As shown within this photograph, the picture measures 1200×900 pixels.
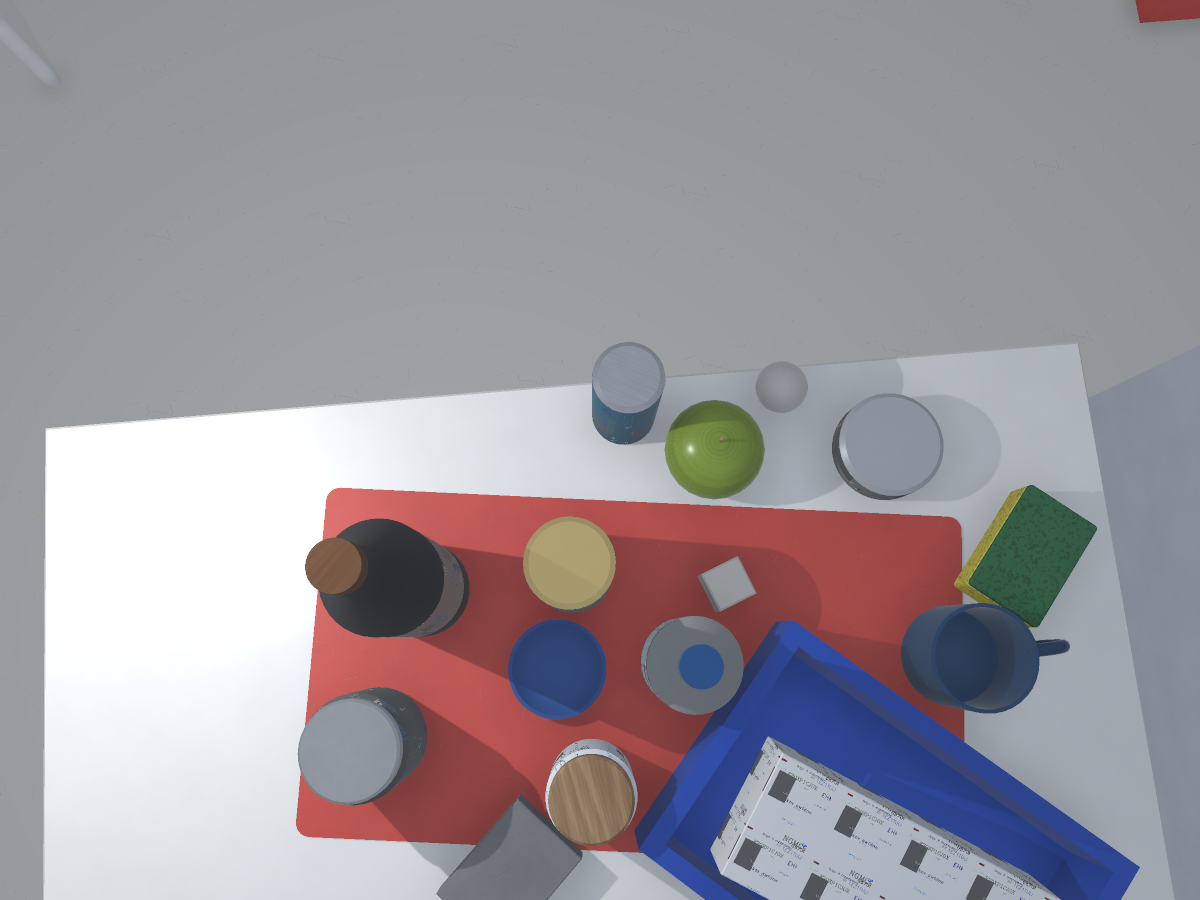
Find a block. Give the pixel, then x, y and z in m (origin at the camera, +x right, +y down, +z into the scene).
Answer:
(726,584), at (0.100, 0.106, 0.819)

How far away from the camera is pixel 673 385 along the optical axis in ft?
2.892

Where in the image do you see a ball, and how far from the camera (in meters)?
[781, 387], 0.839 meters

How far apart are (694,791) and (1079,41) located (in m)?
1.793

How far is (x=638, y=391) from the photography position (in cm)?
74.3

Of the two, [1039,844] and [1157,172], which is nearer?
[1039,844]

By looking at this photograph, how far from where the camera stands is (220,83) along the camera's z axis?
6.339 feet

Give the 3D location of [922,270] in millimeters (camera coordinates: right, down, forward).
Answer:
(585, -326, 1879)

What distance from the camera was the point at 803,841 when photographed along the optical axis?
71.4 centimetres

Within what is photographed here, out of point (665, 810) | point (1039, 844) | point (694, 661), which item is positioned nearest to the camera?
point (694, 661)

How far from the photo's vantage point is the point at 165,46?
1.944 metres

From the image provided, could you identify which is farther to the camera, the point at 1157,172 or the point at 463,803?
the point at 1157,172

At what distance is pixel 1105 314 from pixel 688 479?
1.376 metres

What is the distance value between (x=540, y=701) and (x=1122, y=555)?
0.727 meters

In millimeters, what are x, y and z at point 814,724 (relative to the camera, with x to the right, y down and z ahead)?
(172, 220, 829)

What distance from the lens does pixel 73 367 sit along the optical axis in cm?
183.5

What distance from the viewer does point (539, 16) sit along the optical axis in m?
1.961

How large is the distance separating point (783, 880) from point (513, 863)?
0.207m

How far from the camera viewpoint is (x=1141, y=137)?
1928 millimetres
